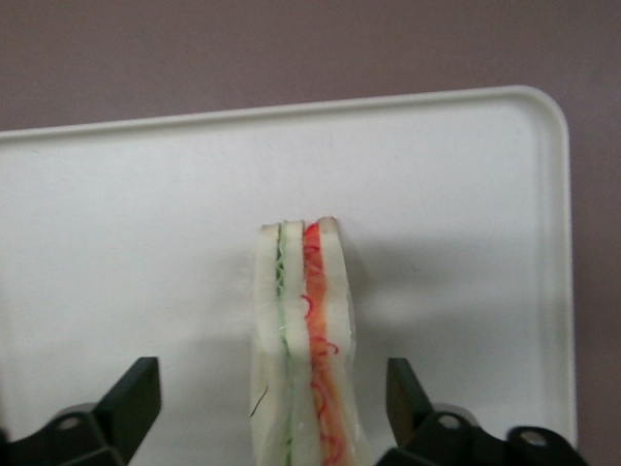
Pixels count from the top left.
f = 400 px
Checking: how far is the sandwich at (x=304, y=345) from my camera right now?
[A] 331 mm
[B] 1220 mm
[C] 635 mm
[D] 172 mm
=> D
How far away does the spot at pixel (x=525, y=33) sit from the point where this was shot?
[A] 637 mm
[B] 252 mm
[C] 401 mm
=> B
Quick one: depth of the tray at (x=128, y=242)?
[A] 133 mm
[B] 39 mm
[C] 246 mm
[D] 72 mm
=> C
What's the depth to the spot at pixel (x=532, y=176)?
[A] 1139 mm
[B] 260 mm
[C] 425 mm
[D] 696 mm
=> B
